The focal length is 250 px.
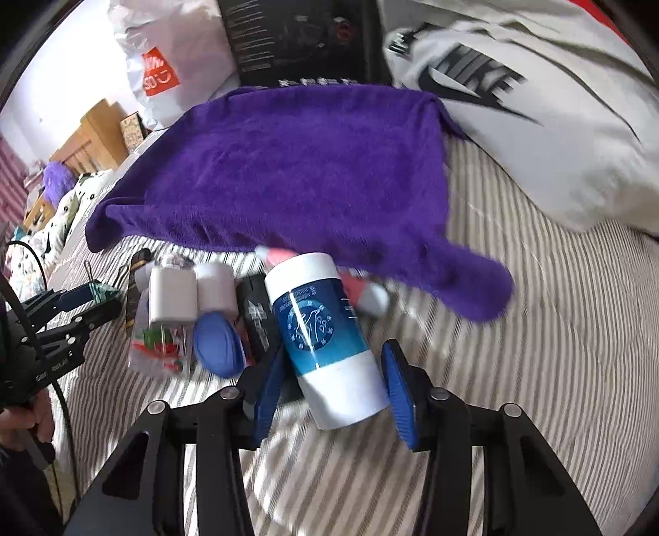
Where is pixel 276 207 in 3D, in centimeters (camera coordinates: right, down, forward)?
(-4.3, -5.4, 18.0)

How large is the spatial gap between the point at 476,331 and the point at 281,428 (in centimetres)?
12.0

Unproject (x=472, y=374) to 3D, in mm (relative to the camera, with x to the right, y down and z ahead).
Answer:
(75, 51, 117)

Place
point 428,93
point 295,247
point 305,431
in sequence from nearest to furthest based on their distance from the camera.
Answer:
point 305,431, point 295,247, point 428,93

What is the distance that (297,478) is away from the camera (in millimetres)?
100

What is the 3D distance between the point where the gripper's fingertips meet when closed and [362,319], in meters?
0.022

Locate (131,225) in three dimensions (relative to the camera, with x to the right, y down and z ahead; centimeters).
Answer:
(-20.1, -5.3, 18.6)

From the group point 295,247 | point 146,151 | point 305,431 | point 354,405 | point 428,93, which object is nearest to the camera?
point 354,405

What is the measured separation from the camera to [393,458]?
0.102 metres

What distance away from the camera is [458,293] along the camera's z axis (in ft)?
0.402

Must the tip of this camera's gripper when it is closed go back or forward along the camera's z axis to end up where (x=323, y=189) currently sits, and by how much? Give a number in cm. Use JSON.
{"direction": "forward", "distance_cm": 5.4}

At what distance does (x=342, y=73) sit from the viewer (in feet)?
0.859

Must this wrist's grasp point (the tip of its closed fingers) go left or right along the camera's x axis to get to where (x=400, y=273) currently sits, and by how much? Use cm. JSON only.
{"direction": "right", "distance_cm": 3.4}

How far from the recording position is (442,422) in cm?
6.2

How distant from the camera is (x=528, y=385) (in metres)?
0.106

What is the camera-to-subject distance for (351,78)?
0.267 meters

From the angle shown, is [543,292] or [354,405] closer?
[354,405]

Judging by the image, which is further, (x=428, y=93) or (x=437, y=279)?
(x=428, y=93)

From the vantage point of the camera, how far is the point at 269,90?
0.240 metres

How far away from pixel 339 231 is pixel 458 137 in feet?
0.661

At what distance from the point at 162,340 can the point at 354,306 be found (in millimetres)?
110

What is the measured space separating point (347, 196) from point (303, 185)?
0.037 meters

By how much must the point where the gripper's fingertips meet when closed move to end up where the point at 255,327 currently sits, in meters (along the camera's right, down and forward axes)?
(-0.044, -0.010, 0.003)

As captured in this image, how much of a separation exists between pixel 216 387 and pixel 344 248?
10.8 cm

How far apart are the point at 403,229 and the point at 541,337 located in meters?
0.115

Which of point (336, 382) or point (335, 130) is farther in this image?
point (335, 130)

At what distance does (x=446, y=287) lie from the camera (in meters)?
0.125
